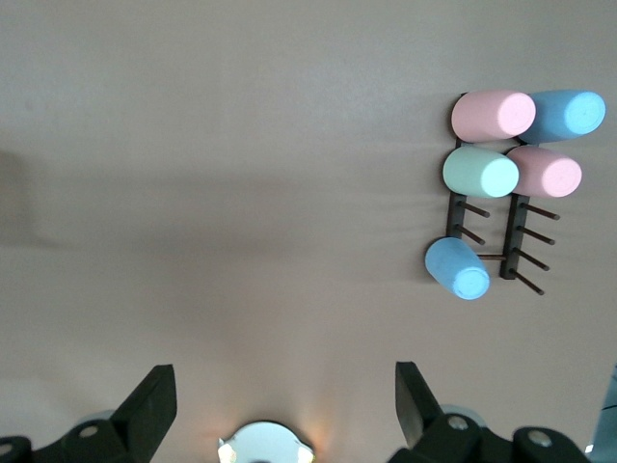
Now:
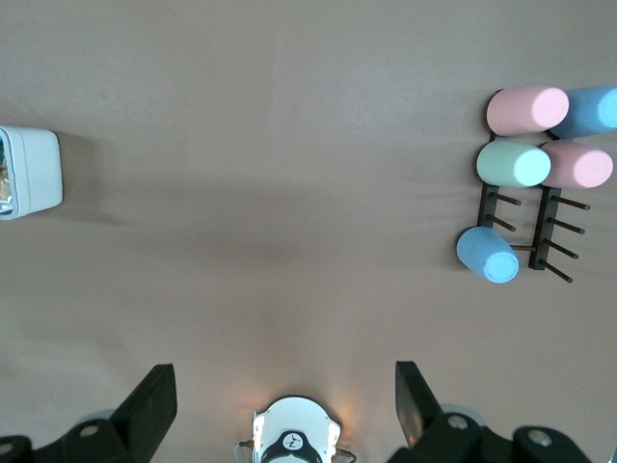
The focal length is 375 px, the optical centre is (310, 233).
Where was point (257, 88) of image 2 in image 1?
[204, 94]
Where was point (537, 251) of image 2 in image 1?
[507, 260]
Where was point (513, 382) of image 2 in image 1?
[487, 393]
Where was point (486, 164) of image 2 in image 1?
[452, 172]
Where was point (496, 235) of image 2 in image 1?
[466, 247]
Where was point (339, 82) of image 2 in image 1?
[294, 87]
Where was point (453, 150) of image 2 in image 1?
[418, 158]
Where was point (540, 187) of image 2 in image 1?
[508, 195]
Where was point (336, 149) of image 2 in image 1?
[294, 160]
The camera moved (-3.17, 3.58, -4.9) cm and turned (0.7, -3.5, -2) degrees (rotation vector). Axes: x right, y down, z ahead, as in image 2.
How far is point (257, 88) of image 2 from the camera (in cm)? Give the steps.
In image 1: (204, 94)
Lens distortion: small
With the camera's turn undone = (204, 94) rotated by (-0.7, 3.5, 2) degrees = (233, 98)
Shift in x = 233 − 257 = -24 px
Pixels from centre = 233 − 310 = -77 px
Depth = (focal length × move right − pixels from centre × move ahead) ÷ shift = (375 × (-3.17) − (-77) × (-4.9)) ÷ (-24) = (-1188.75 − 377.3) ÷ (-24) = -1566.05 ÷ (-24) = 65.3 cm
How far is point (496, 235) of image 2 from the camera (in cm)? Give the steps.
In image 1: (466, 247)
Lens distortion: small
With the camera's turn undone = (466, 247) rotated by (-0.7, 3.5, 2) degrees = (493, 258)
Shift in y = 258 − 235 = 23 px
Pixels from centre = 258 − 233 = 25 px
Depth = (focal length × move down − pixels from centre × move ahead) ÷ shift = (375 × 3.58 − 25 × (-4.9)) ÷ 23 = (1342.5 − (-122.5)) ÷ 23 = 1465 ÷ 23 = 63.7 cm
